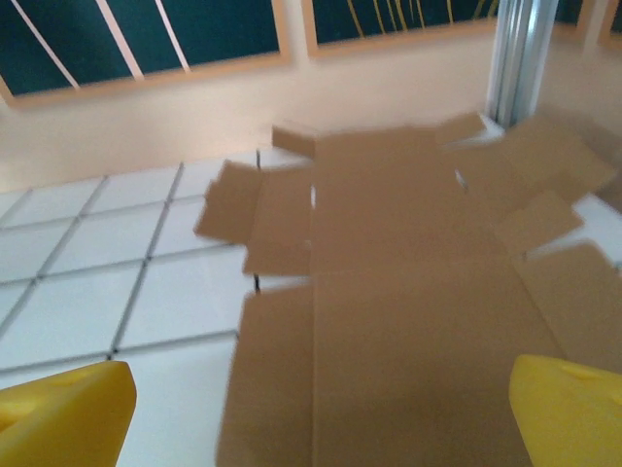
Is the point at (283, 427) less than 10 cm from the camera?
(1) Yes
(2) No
2

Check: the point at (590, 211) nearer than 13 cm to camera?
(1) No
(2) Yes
1

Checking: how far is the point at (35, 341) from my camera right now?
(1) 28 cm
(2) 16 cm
1

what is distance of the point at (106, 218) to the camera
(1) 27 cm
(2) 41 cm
2

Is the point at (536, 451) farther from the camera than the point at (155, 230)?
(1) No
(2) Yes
1

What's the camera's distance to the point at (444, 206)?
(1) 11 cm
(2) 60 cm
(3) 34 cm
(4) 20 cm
3

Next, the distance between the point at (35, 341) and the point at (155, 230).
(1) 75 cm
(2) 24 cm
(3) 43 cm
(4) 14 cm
4

